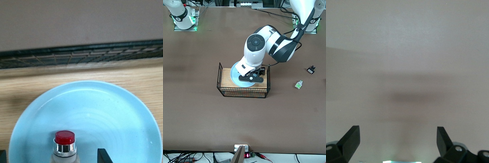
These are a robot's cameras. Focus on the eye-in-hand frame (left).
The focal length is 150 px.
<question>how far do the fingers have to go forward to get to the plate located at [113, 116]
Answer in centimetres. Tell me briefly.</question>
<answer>Close to 4.9cm.</answer>
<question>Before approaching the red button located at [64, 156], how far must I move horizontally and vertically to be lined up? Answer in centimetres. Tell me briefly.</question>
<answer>The offset is 1.3cm right and 1.2cm down.</answer>
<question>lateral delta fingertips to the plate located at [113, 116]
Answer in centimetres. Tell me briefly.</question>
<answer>8.0cm right.</answer>
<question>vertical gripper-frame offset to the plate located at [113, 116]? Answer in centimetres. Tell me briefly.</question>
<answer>2.7cm up in the tool frame.</answer>
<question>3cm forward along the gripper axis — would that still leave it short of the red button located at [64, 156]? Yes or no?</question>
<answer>no</answer>
